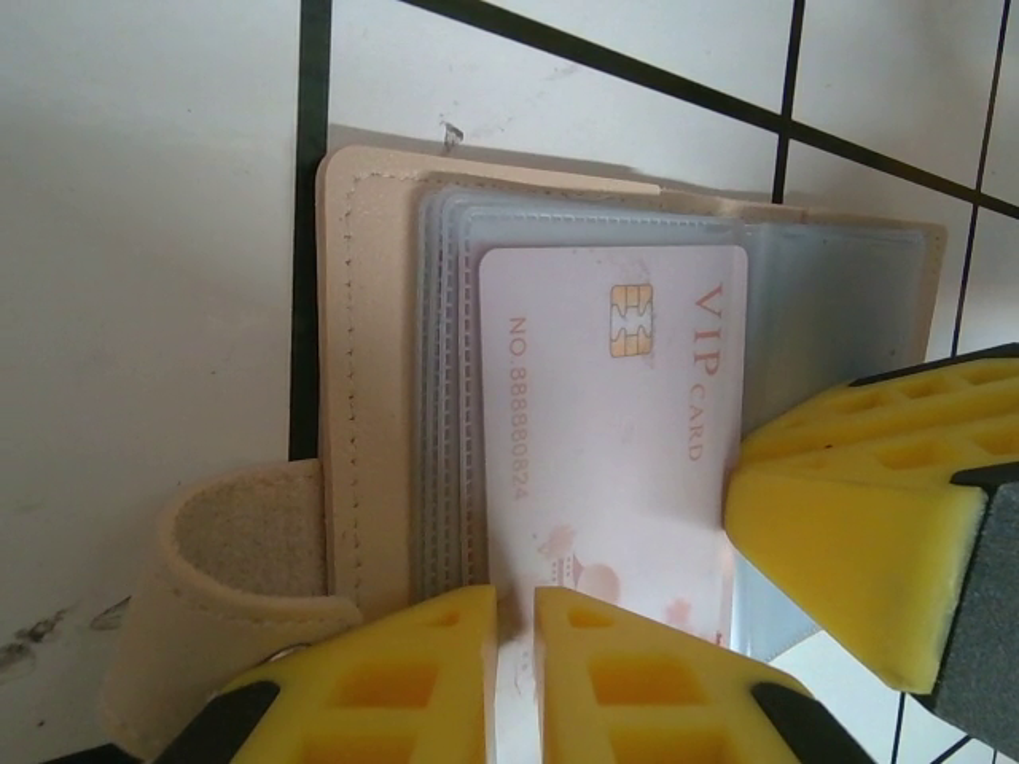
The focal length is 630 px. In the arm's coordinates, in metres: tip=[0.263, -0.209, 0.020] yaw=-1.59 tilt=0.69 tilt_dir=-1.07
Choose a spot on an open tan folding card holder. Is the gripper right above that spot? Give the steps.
Open tan folding card holder: pixel (368, 398)
Spot straight below the gripper: (506, 608)
Error right in the picture ≈ -0.019 m
Error up in the picture ≈ 0.033 m
Picture right, in the arm's axes = (cos(yaw), sin(yaw)) = (cos(-1.59), sin(-1.59)) = (-0.019, -1.000)
Picture up, in the arm's axes = (-sin(yaw), cos(yaw)) = (1.000, -0.019)
Move = error right * picture right + error up * picture up = -0.019 * (-0.019, -1.000) + 0.033 * (1.000, -0.019) = (0.033, 0.018) m
Target = tip + move = (0.263, -0.209) + (0.033, 0.018) = (0.296, -0.191) m
Distance to move = sqrt(0.033^2 + 0.018^2) = 0.038 m
Lined up (within 0.02 m)? 0.038 >= 0.02, so no
